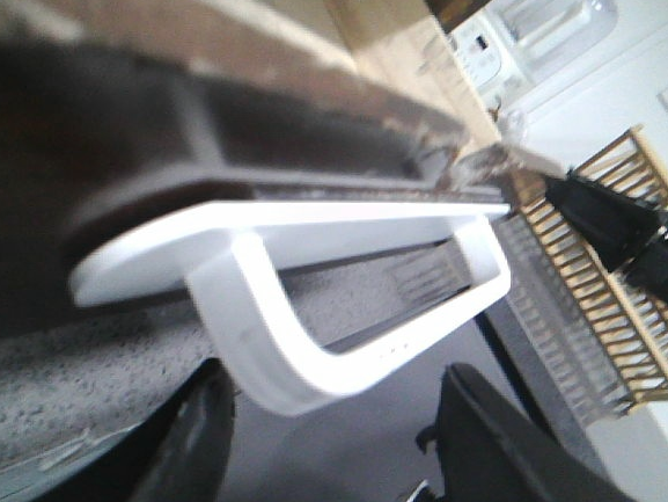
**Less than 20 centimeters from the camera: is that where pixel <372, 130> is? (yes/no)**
Yes

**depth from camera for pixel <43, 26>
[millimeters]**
The camera is 39 millimeters from pixel <43, 26>.

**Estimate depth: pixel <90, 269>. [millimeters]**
Somewhere near 75 millimeters.

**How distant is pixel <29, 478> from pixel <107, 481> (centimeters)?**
Somewhere around 15.5 centimeters.

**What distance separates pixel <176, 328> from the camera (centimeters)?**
About 28.6 centimeters.

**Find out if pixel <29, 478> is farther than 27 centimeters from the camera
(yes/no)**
No

